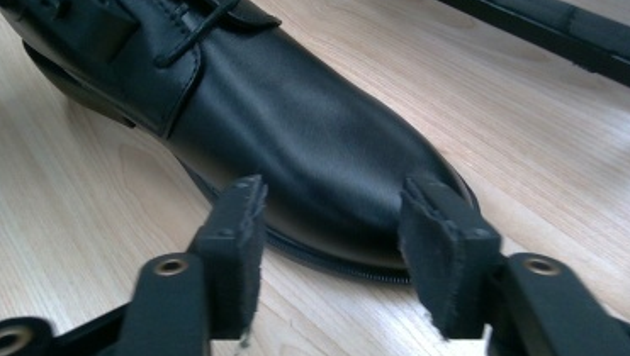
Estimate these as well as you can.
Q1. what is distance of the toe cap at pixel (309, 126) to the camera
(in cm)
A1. 16.0 cm

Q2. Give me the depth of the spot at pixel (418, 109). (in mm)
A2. 220 mm

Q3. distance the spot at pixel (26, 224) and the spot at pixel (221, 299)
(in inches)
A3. 8.1 in

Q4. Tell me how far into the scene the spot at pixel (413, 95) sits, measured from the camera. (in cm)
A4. 22.5 cm

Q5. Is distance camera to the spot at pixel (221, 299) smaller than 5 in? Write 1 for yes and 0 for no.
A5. 1

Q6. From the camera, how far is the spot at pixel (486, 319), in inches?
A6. 3.0 in

